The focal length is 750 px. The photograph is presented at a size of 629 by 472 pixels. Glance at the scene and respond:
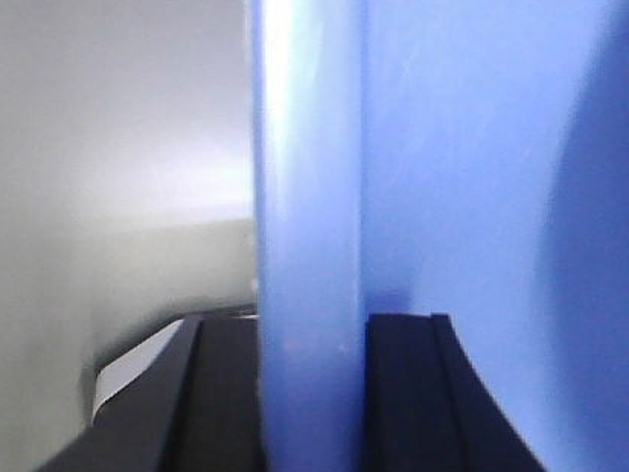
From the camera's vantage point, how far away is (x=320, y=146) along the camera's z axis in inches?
3.54

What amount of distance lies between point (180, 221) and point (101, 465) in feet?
3.318

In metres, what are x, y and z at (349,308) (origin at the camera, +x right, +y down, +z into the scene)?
(0.004, 0.009, 0.097)

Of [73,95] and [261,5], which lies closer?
[261,5]

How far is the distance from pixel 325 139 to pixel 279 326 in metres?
0.024

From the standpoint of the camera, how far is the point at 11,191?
1005 millimetres

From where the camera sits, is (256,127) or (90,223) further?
(90,223)

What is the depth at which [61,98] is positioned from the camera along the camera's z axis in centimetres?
99.8

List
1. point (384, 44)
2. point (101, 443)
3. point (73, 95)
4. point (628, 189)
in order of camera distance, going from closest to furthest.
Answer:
1. point (101, 443)
2. point (384, 44)
3. point (628, 189)
4. point (73, 95)

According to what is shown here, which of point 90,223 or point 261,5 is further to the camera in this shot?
point 90,223

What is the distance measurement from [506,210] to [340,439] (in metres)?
0.071

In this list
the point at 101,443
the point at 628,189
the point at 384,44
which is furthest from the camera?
the point at 628,189

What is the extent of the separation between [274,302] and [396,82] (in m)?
0.052

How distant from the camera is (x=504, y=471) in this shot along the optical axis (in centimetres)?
8.0

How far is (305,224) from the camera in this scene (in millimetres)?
92

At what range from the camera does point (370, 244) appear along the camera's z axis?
0.134m

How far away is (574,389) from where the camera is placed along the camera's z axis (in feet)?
0.551

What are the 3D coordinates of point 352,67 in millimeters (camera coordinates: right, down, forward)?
(5, -20, 90)

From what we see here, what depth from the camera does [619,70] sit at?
0.147m

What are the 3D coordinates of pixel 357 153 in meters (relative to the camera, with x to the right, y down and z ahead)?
(0.005, -0.010, 0.092)

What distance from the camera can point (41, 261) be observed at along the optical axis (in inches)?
40.77

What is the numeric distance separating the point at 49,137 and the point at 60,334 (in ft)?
0.899

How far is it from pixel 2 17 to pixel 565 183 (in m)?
0.972
